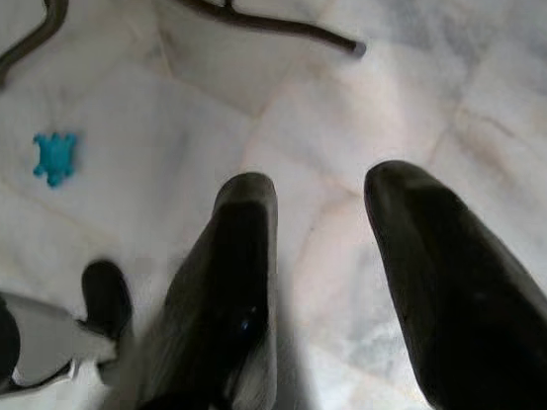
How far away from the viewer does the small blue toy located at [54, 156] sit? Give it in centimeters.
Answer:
65.4 centimeters
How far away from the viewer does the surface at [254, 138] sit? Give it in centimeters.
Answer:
66.3 centimeters
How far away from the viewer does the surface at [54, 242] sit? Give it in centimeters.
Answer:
66.6 centimeters
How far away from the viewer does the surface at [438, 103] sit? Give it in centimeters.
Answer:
65.8 centimeters
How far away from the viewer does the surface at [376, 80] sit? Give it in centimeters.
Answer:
66.4 centimeters
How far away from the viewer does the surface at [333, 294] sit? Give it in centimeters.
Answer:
64.7 centimeters
